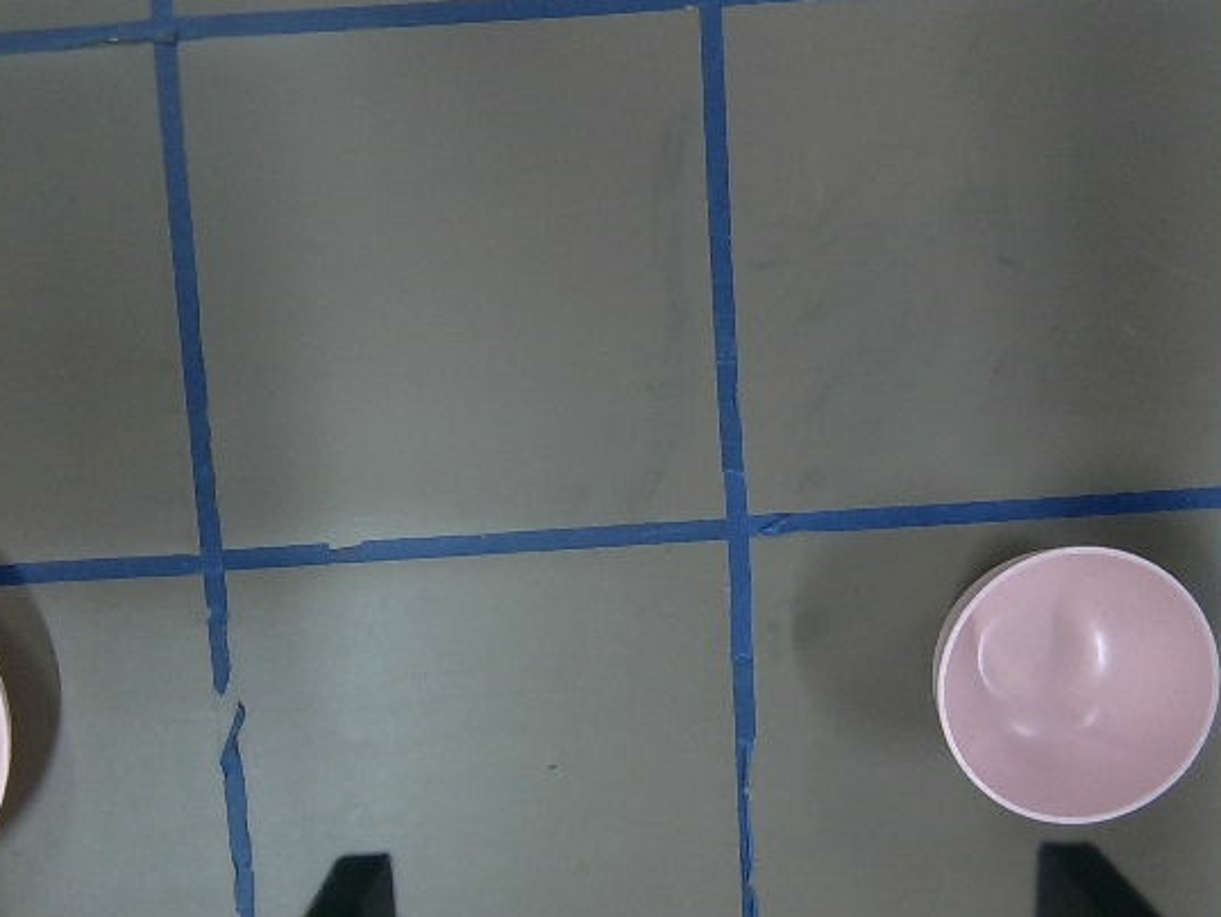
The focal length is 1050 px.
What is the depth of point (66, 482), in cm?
48.3
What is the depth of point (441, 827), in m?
0.502
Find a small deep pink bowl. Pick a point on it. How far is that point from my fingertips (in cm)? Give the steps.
Where the fingertips would meet: at (709, 873), depth ≈ 16.0 cm
Small deep pink bowl: at (1076, 670), depth ≈ 49.2 cm
Forward = object depth − fingertip depth = 49.2 − 16.0 = 33.2 cm
Right of the fingertips ≈ 19.7 cm
Down from the fingertips ≈ 2.5 cm
Total distance = √(forward² + right² + down²) = √(33.2² + 19.7² + 2.5²) = 38.7 cm
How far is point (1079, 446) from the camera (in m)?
0.486
